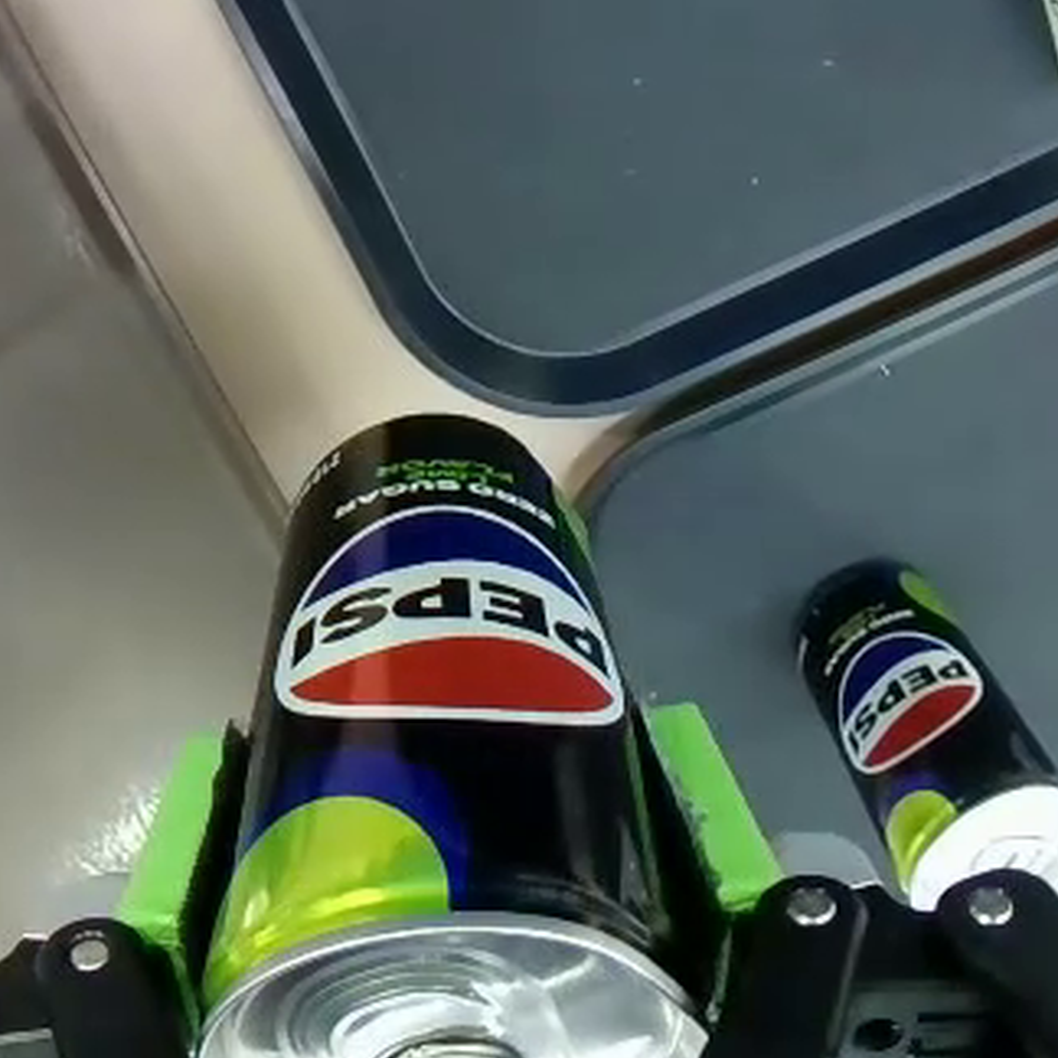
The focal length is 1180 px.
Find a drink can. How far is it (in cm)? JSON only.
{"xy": [435, 991], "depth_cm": 9.6}
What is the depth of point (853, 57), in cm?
29.8
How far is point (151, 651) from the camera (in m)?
0.37
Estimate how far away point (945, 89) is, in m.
0.30
